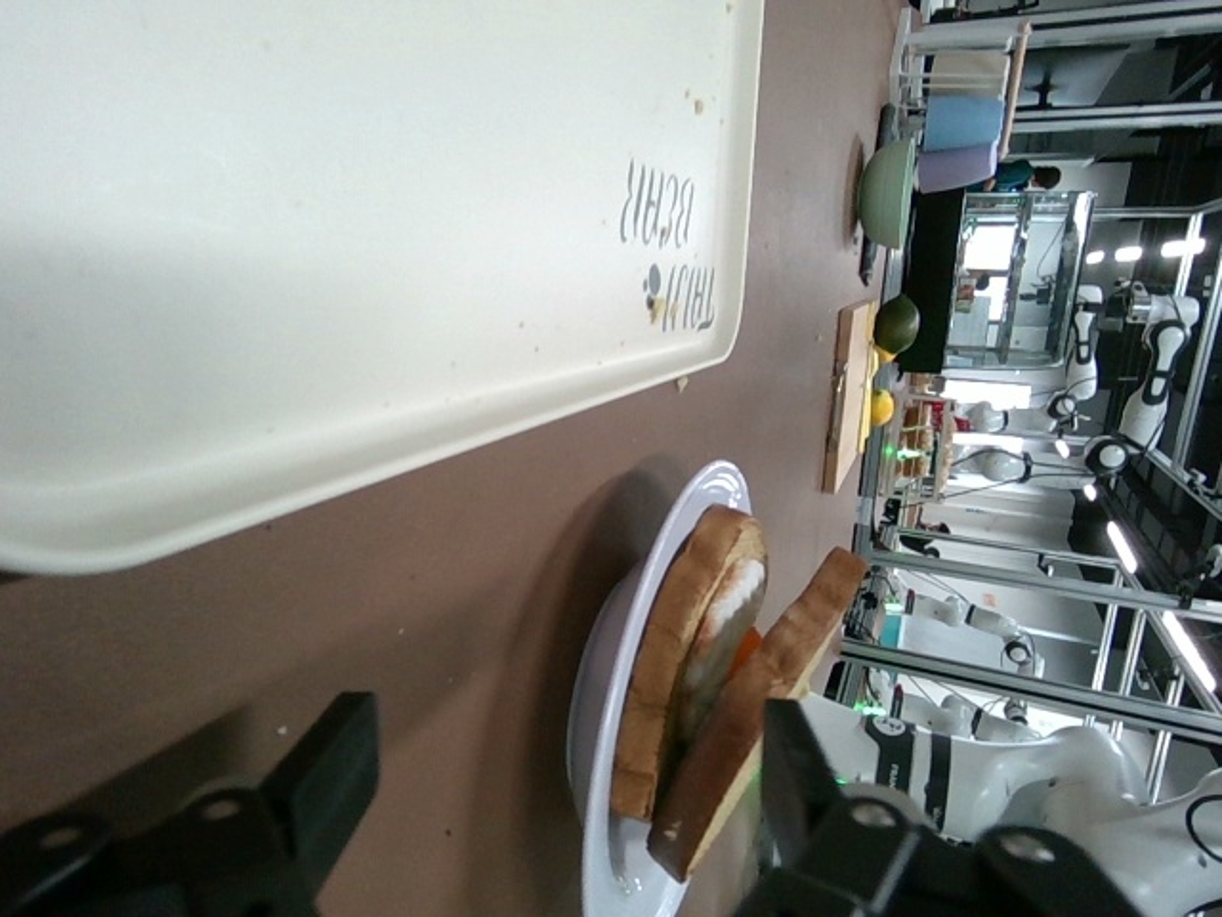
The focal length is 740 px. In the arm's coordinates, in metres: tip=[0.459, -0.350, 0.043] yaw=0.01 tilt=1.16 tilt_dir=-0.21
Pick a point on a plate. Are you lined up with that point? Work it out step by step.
Plate: at (625, 883)
Where the gripper would land if lowered vertically: (384, 694)
Error right in the image ≈ 0.097 m
Error up in the image ≈ -0.143 m
Image right, in the arm's axes = (cos(yaw), sin(yaw)) = (cos(0.01), sin(0.01)) = (1.000, 0.010)
Image up, in the arm's axes = (-sin(yaw), cos(yaw)) = (-0.010, 1.000)
Move = error right × image right + error up × image up = 0.097 × (1.000, 0.010) + (-0.143) × (-0.010, 1.000) = (0.098, -0.142) m
Target = tip + move = (0.459, -0.350) + (0.098, -0.142) = (0.557, -0.492) m
Length of the move = √(0.098² + (-0.142)²) = 0.173 m
Lined up (within 0.02 m)? 0.173 ≥ 0.02, so no
